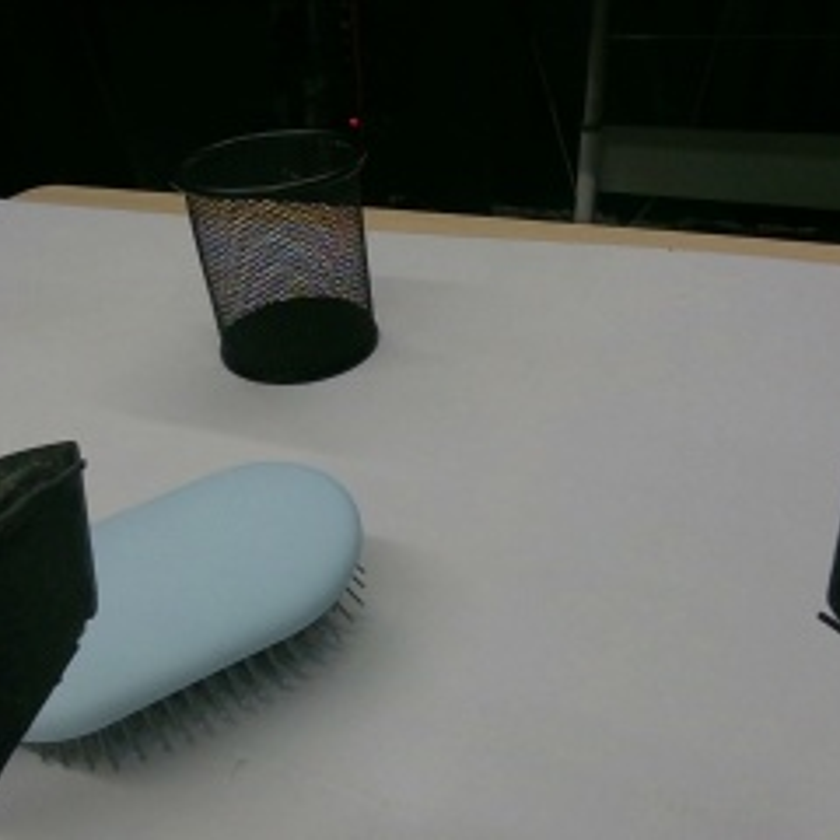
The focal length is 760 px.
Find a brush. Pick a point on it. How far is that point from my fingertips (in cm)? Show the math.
Where the fingertips would meet: pixel (450, 463), depth: about 11.2 cm
Brush: pixel (225, 561), depth: about 21.0 cm
Forward = object depth - fingertip depth = 21.0 - 11.2 = 9.8 cm
Right of the fingertips: about -5.4 cm
Down from the fingertips: about 3.3 cm
Straight-line distance = sqrt(forward^2 + right^2 + down^2) = sqrt(9.8^2 + (-5.4)^2 + 3.3^2) = 11.7 cm
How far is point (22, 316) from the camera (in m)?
0.451
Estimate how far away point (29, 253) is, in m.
0.533
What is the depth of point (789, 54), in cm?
169.8
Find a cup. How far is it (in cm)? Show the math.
Location: (274, 313)
Edge pixels: (266, 135), (287, 383)
Span in pixels = sqrt((287 - 266)^2 + (383 - 135)^2) = 249 px
Physical span: about 12.5 cm
Distance = focal length * physical span / span in pixels = 760 * 12.5 / 249 = 38.2 cm
